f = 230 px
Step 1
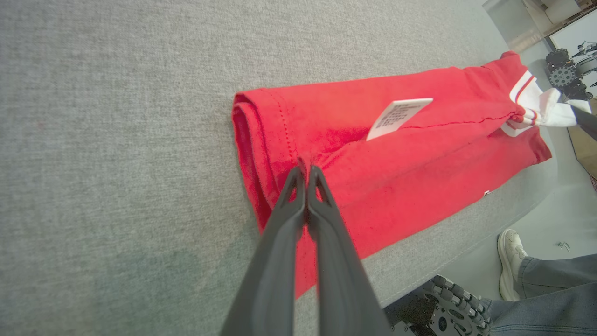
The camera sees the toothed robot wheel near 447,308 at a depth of 0.42 metres.
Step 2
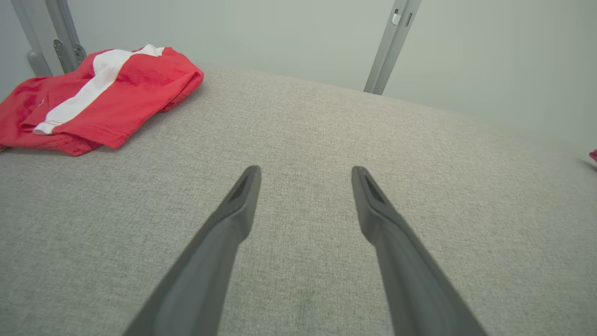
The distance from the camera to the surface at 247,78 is 0.39 metres.
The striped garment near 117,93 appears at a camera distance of 0.25 metres.
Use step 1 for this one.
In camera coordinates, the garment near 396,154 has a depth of 0.15 metres.
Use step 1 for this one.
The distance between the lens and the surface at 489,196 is 0.26 metres.
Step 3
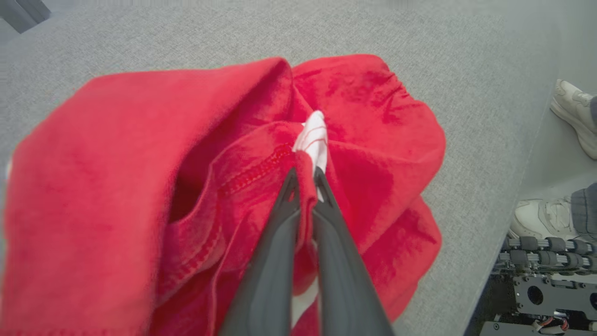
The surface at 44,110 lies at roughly 0.15 metres from the camera.
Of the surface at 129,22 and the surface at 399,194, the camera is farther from the surface at 129,22.
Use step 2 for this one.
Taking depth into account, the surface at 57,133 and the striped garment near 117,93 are 0.07 metres apart.
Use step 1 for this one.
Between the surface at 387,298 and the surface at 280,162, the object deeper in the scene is the surface at 387,298.
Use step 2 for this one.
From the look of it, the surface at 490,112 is 0.77 metres from the camera.
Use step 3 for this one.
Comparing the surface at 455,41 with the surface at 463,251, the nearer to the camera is the surface at 463,251.
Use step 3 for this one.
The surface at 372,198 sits 0.11 metres from the camera.
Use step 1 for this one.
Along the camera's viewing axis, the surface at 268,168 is 0.12 metres out.
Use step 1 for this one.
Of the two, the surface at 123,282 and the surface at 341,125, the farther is the surface at 341,125.
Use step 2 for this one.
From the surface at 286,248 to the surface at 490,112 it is 0.93 metres.
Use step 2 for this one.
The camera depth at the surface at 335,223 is 0.19 metres.
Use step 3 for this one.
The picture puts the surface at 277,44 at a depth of 0.19 metres.
